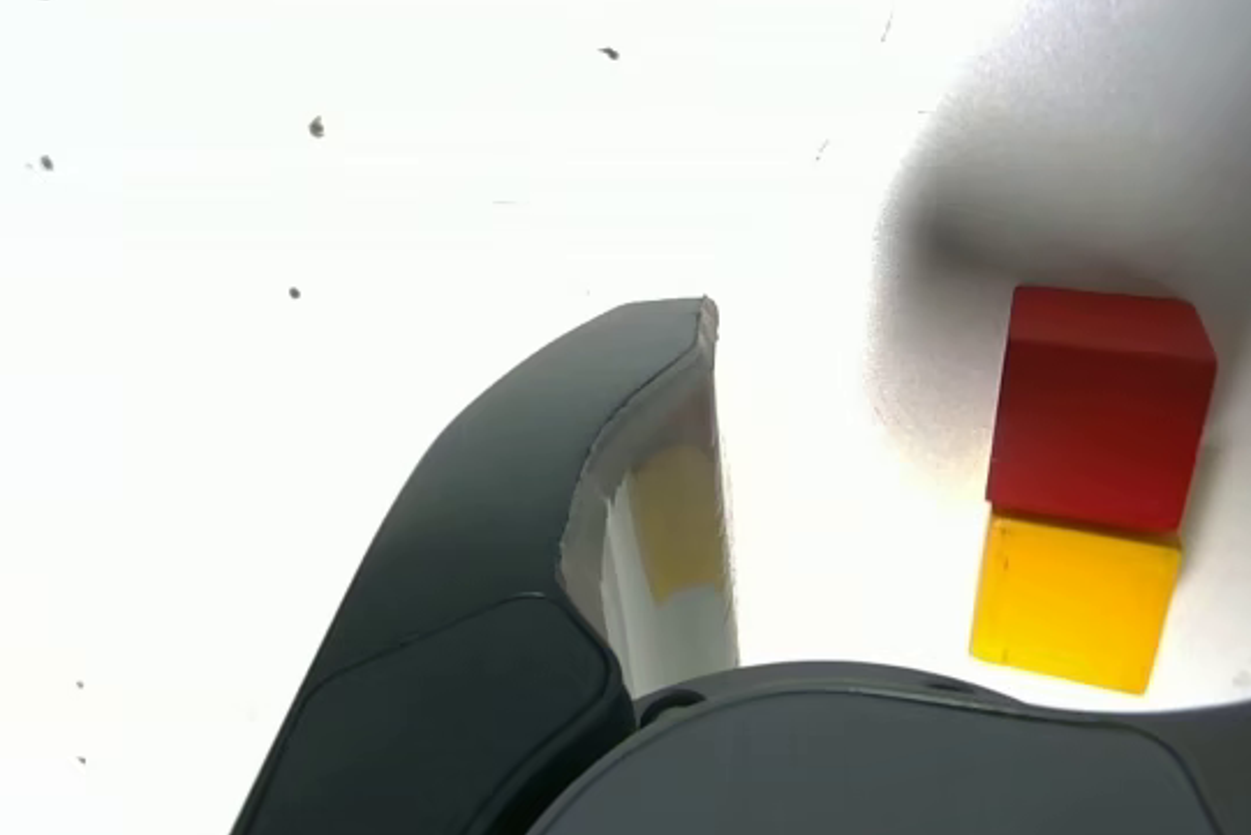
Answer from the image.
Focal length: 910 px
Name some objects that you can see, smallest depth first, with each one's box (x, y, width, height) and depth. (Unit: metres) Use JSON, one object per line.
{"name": "red cube", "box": [987, 287, 229, 245], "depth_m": 0.184}
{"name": "yellow cube", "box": [971, 511, 211, 183], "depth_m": 0.205}

